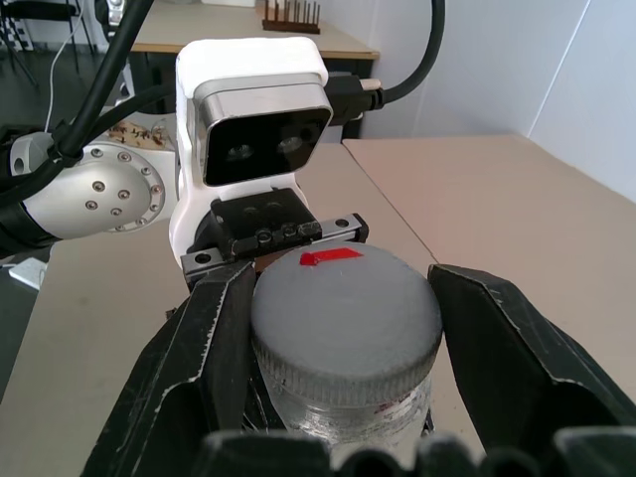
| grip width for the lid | 4.3cm |
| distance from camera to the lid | 9.3cm |
